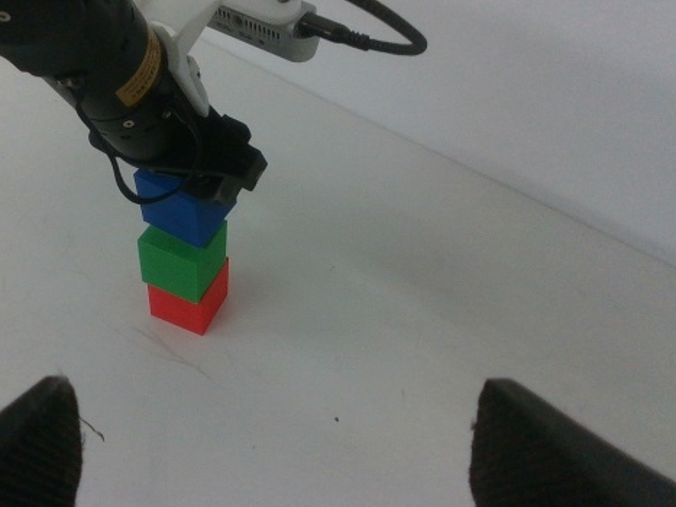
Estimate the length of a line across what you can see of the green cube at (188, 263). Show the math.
Actual size ≈ 6.5 cm
Endpoints: (140, 266), (223, 261)
Apparent size = √((223 - 140)² + (266 - 261)²) = 83 px
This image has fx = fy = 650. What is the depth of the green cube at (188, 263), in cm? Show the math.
Distance = focal length · actual size / apparent size = 650 · 6.5 / 83 = 50.9 cm
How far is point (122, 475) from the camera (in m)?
0.477
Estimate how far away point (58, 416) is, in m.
0.104
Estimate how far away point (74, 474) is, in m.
0.115
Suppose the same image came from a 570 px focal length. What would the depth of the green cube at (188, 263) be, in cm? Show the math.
Distance = focal length · actual size / apparent size = 570 · 6.5 / 83 = 44.6 cm
